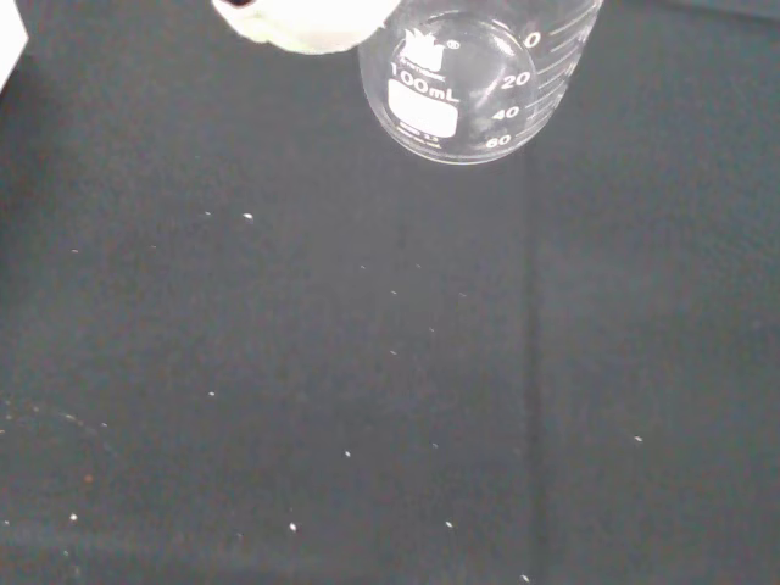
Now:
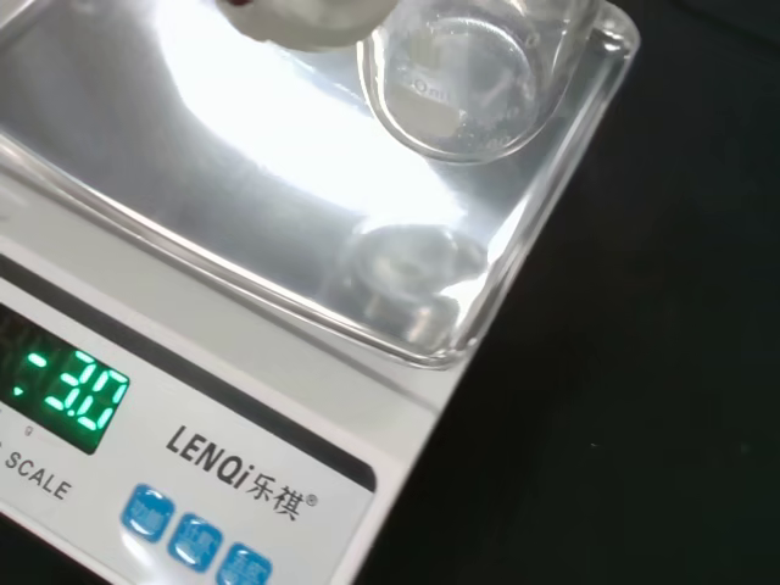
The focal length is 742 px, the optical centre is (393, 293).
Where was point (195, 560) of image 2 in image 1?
out of view
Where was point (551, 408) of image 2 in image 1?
[29, 232]
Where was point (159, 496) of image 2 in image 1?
out of view
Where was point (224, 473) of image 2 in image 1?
out of view
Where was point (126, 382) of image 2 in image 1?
out of view
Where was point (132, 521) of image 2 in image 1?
out of view
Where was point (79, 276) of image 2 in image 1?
out of view
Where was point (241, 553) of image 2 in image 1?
out of view
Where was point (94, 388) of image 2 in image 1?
out of view
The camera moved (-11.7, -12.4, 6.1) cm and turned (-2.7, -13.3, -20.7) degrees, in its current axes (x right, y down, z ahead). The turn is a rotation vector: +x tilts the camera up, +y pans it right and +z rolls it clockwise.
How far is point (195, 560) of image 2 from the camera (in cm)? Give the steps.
Match in image 1: out of view, so can't triangulate
Depth by eye ~ 21.1 cm
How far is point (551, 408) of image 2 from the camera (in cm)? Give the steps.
Match in image 1: (29, 232)
Lens distortion: small
Without the rotation = (29, 232) rotated by (2.7, 13.3, 20.7) degrees = (265, 116)
Parallax in y = 116 - 408 = -292 px
Pixels from centre = 116 - 293 = -177 px
Depth = (focal length * move down - pixels from centre * move ahead) / parallax = (742 * (-12.4) - (-177) * 6.1) / (-292) = (-9200.8 - (-1079.7)) / (-292) = -8121.1 / (-292) = 27.8 cm
